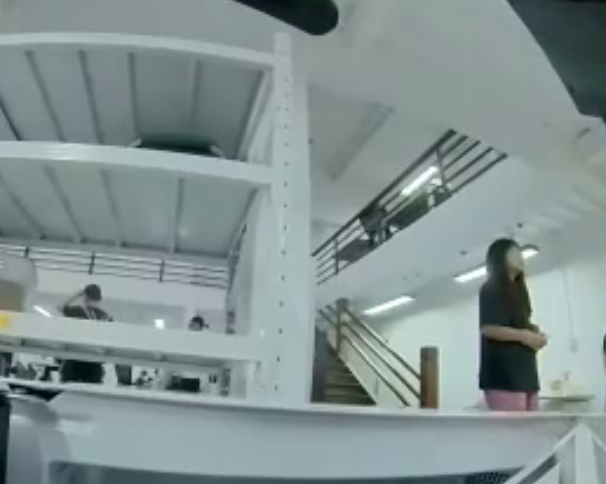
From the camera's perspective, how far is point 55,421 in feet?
0.33

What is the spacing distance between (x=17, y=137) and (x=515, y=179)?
12.306ft

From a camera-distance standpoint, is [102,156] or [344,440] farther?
[102,156]

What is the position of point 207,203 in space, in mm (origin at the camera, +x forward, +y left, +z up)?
(982, 258, 114)

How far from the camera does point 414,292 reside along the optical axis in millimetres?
5632

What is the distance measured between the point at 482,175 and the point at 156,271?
18.178 feet

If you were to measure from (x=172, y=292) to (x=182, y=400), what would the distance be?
6840 mm

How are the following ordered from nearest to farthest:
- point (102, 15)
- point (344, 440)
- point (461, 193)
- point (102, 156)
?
1. point (344, 440)
2. point (102, 156)
3. point (102, 15)
4. point (461, 193)

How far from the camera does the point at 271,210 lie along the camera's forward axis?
82.8 cm

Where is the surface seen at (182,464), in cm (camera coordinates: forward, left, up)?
(11.5, 4.5, -8.6)

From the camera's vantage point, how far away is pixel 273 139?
2.982 feet

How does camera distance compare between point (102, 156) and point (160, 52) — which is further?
point (160, 52)

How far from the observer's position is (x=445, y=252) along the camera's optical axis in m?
4.70

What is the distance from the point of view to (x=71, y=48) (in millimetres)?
863

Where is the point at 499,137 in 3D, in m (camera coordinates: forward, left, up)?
(2.351, -1.282, 0.711)

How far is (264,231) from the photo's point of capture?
84.1 centimetres

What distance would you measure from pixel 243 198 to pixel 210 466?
2.855ft

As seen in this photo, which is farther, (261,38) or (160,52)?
(261,38)

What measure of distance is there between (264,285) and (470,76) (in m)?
2.18

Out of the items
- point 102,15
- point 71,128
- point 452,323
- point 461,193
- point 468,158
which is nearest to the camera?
point 71,128

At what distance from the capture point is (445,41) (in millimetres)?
2026

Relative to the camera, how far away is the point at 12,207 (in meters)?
0.91

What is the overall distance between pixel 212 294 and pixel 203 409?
272.22 inches
